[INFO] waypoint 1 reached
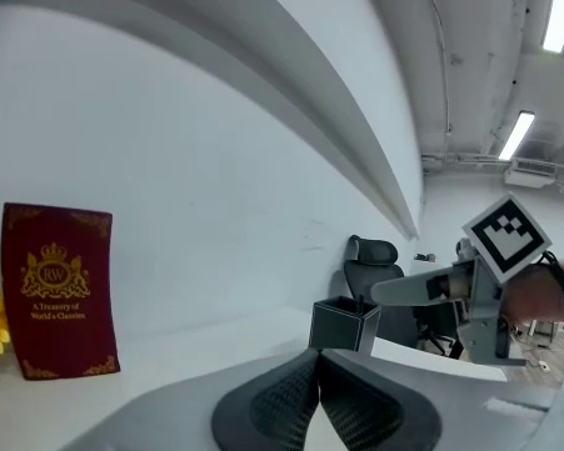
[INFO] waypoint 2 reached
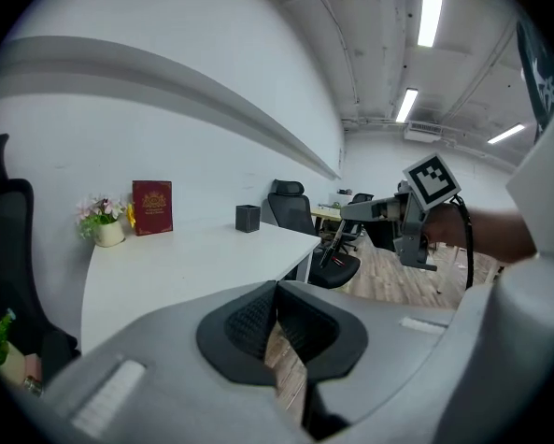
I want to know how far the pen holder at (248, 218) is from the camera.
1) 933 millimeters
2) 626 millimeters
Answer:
2
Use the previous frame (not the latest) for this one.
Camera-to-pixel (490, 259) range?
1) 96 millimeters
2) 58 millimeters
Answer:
1
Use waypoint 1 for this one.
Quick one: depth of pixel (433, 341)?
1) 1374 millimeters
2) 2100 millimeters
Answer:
1
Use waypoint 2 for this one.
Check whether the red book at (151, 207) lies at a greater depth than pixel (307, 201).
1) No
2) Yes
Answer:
1
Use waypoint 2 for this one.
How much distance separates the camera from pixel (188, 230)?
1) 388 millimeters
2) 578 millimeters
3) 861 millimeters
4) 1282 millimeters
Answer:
2
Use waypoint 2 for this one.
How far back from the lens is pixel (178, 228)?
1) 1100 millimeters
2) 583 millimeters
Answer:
2
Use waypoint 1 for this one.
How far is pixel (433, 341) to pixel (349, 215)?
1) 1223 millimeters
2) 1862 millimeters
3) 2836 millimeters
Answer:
2
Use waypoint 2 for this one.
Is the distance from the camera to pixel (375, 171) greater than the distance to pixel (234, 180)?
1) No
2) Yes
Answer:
2
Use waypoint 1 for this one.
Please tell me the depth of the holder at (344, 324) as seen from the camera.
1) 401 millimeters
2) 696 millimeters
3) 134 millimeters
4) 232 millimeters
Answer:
4
